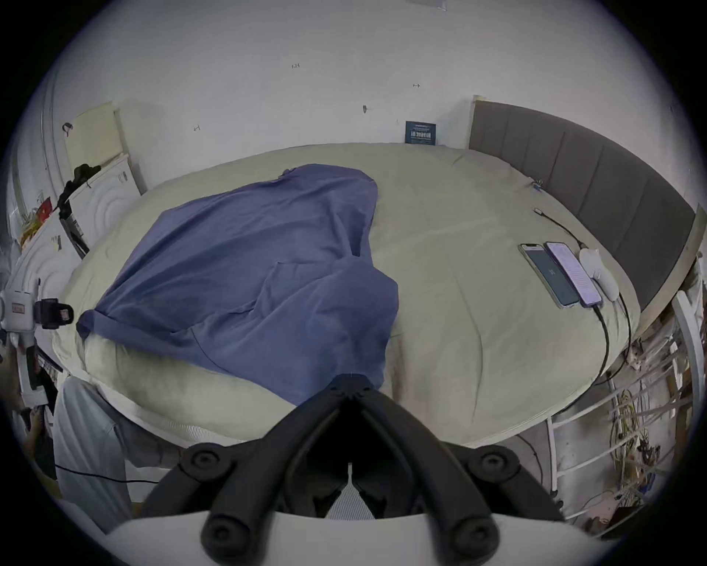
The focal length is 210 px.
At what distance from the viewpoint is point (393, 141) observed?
3.171 feet

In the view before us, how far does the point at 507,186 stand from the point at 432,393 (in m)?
0.607

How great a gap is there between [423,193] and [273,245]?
0.328m

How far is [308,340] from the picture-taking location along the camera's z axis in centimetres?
16.7

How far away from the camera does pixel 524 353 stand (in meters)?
0.182

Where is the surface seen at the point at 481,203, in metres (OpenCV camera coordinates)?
(0.284, -0.176, 0.387)

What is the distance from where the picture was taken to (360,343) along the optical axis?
16.9cm

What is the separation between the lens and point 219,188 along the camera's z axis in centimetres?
52.7

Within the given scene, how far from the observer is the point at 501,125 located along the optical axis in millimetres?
573

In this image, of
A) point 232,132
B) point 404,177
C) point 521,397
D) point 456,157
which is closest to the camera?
point 521,397

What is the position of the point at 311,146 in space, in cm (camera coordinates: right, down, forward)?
(-21.3, -68.8, 89.4)

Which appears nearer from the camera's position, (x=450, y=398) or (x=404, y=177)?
(x=450, y=398)

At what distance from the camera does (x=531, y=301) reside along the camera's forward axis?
0.227 meters

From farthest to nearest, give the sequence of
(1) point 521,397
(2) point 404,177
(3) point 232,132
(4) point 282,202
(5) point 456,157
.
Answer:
(3) point 232,132
(5) point 456,157
(2) point 404,177
(4) point 282,202
(1) point 521,397

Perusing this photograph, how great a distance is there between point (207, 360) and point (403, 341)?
0.201 m

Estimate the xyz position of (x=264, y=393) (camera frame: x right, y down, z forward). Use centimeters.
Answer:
(-8.5, 10.5, 17.1)

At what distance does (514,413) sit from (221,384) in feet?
0.980

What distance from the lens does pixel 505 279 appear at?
0.831ft

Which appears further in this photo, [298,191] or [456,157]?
[456,157]

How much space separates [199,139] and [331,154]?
2.986 ft

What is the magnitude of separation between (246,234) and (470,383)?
368 millimetres

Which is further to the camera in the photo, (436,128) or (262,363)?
(436,128)

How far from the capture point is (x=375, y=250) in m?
0.294
